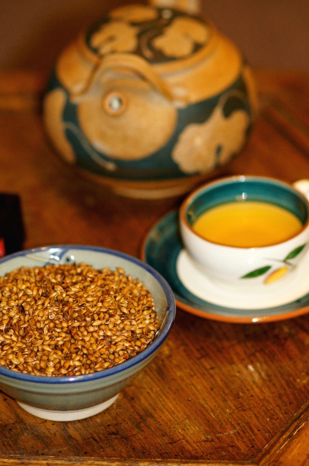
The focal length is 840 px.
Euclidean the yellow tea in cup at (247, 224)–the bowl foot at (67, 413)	193 mm
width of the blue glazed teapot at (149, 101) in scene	158 mm
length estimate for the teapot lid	97 mm
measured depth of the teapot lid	624 mm
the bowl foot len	55 mm
